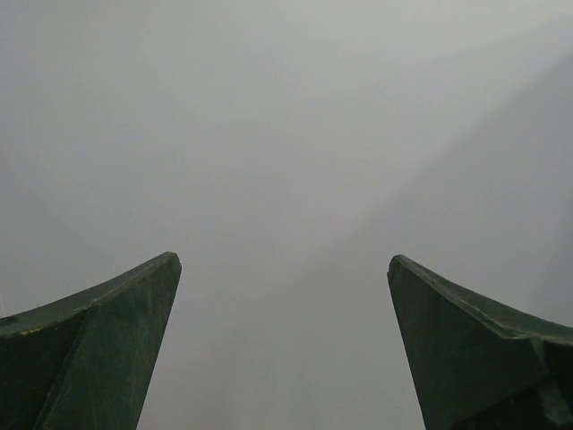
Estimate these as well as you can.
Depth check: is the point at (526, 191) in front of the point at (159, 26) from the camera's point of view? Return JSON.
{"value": false}
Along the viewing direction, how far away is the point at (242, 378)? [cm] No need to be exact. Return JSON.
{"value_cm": 42}
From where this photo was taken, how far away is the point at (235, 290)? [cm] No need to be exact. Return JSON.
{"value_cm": 42}
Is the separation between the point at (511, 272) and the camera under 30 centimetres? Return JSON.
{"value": false}
